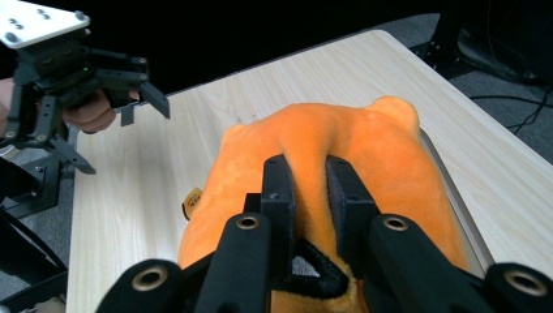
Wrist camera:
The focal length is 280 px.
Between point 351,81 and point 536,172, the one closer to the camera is point 536,172.
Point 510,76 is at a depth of 1367mm.
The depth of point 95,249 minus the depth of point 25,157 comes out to -1046mm.
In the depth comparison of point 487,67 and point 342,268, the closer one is point 342,268.
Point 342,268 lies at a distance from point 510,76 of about 1761mm.
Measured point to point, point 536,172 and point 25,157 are 1890mm apart.
